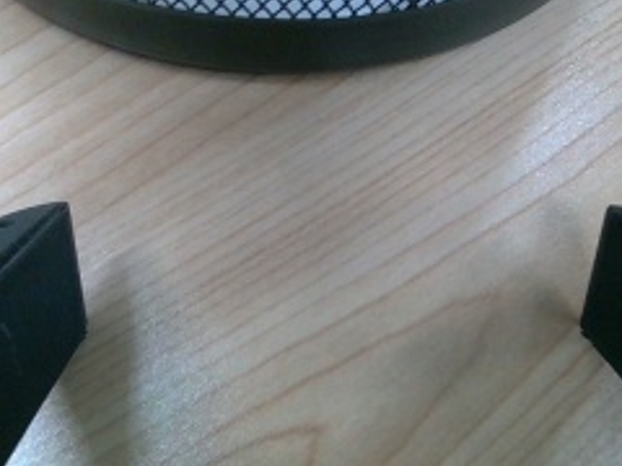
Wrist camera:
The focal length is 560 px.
**What distance is the spot at pixel (426, 102) from the camera at? Roughly is fine.**
0.15 m

**Let me know whether the spot at pixel (167, 84) is farther from the camera than 0.2 m.**
no

**Of the two, the spot at pixel (602, 117) and the spot at pixel (133, 286), which is closest to the camera?**
the spot at pixel (133, 286)

**how far between the spot at pixel (247, 91) and the spot at pixel (167, 84)
Roughly is fine.**
0.02 m

**Need depth of the spot at pixel (403, 29) from the camera. Roughly is fine.**
0.14 m

**Report the depth value at the spot at pixel (247, 91). Roughly is fine.**
0.15 m

**camera to the spot at pixel (37, 190) distance pls
Roughly is fine.**
0.14 m

